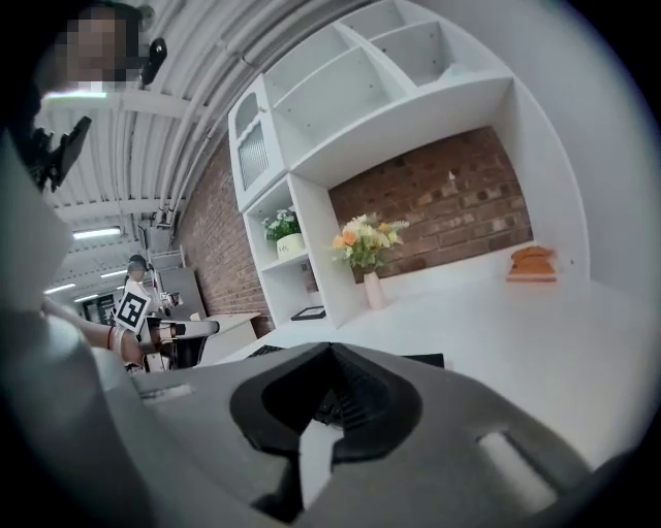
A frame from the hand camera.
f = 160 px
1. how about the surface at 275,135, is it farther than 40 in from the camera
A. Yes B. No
B
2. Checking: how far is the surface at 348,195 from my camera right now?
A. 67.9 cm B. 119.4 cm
A
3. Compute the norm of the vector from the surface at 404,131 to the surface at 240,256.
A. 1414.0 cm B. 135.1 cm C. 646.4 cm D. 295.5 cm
B
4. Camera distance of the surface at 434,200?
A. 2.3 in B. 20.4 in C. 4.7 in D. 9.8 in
B
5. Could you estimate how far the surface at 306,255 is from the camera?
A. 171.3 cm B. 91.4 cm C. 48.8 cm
C
